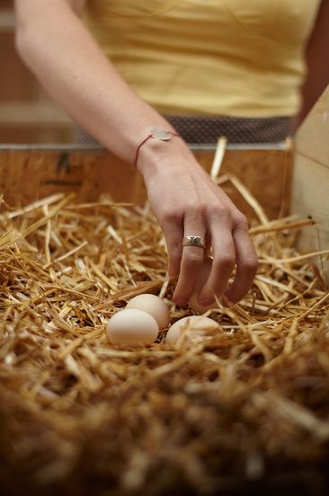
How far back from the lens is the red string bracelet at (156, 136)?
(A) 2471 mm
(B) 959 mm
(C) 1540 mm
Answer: B
